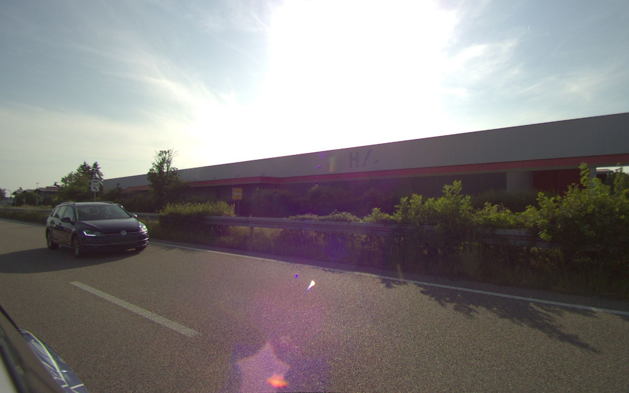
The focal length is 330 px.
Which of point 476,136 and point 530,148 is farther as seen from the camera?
point 476,136

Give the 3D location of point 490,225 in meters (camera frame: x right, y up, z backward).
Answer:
(3.52, -0.57, -6.36)

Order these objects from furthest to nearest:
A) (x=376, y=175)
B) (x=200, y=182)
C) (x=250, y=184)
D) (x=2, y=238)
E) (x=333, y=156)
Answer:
(x=200, y=182), (x=250, y=184), (x=333, y=156), (x=376, y=175), (x=2, y=238)

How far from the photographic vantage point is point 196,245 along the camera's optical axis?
1072cm

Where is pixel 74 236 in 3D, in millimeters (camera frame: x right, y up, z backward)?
(-6946, -1168, -9643)

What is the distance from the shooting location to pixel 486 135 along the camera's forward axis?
113 feet

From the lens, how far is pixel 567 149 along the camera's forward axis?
3008 centimetres

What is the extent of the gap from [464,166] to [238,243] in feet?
106

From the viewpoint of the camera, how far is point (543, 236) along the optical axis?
19.3ft

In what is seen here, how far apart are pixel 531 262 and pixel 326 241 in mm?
5091

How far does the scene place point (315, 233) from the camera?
9776mm

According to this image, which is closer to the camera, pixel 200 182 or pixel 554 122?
pixel 554 122

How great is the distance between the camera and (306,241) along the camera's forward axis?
30.6 feet

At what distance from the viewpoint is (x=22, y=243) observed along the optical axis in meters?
12.2

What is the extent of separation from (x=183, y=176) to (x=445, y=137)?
56.4 m

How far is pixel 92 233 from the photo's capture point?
9925mm

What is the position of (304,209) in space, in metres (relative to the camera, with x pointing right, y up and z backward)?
(-0.55, -1.49, -36.96)

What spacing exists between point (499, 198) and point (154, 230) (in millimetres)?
24060

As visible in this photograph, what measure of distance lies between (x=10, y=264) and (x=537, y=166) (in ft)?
125

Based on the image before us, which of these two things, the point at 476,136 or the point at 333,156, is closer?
the point at 476,136

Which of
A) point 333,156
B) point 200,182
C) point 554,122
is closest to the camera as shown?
point 554,122

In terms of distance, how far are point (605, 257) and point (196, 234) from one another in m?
11.2

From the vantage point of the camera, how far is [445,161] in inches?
1457
